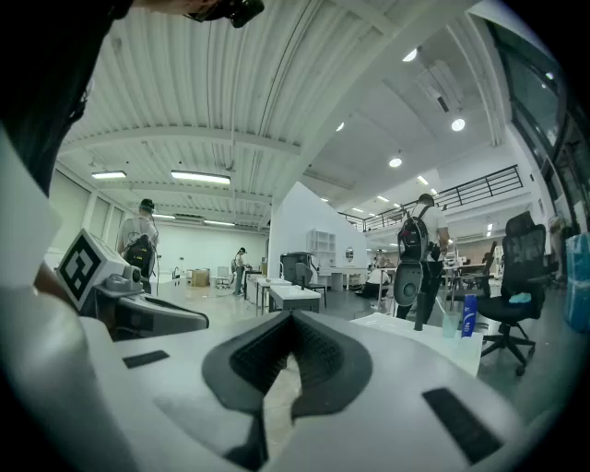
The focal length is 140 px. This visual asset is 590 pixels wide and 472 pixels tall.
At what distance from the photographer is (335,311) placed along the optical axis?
2.188m

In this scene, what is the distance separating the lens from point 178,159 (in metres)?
1.848

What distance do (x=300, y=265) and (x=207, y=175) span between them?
227.0 centimetres

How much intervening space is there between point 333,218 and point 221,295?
425.3 cm

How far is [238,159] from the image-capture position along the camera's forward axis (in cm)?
208.1

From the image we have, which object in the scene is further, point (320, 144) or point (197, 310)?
point (197, 310)

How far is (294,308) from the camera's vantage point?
121.4 cm

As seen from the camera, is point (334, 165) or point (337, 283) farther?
point (334, 165)

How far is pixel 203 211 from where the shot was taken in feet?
13.811

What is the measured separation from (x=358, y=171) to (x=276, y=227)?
5.055 m

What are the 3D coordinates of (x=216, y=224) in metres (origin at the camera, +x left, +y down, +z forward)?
(2.947, -0.605, 4.740)

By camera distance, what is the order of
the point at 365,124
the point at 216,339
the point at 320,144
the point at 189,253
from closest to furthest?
1. the point at 216,339
2. the point at 320,144
3. the point at 365,124
4. the point at 189,253

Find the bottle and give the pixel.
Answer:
[469,314]

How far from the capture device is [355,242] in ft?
16.084

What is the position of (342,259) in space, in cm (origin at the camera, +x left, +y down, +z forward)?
(-155.6, 62.4, 443.8)

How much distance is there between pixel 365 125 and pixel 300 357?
18.462ft

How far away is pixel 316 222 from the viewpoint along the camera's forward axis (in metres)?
4.100

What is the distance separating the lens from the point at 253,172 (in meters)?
2.479
